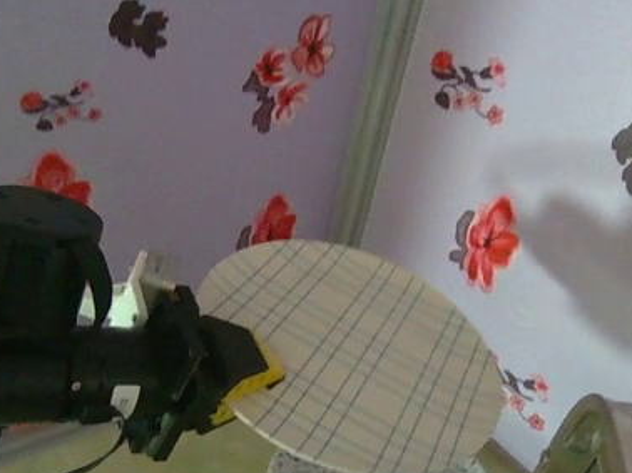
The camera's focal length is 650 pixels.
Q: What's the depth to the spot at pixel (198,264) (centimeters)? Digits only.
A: 80.1
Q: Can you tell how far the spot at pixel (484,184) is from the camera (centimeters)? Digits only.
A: 73.4
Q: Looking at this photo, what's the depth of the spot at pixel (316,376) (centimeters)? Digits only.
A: 47.3
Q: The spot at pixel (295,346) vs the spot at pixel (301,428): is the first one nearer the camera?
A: No.
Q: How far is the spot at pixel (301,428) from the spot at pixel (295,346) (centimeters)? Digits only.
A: 7.9
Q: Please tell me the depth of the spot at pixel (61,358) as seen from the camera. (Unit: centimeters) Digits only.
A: 35.8
